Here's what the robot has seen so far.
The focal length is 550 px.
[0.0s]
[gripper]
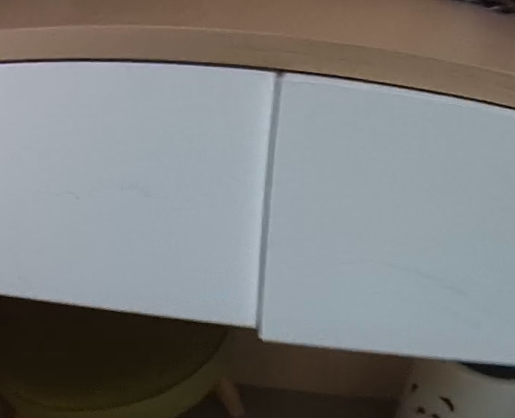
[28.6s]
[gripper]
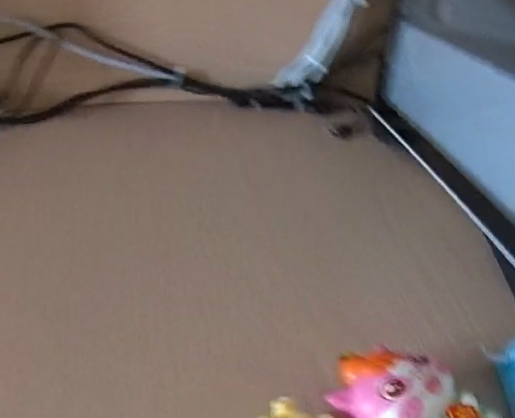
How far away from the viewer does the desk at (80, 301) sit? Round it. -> 0.34 meters
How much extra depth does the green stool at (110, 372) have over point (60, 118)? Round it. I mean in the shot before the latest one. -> 0.43 meters
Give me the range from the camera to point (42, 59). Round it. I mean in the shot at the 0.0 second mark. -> 0.28 meters
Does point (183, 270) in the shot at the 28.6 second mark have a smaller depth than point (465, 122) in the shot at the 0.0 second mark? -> No
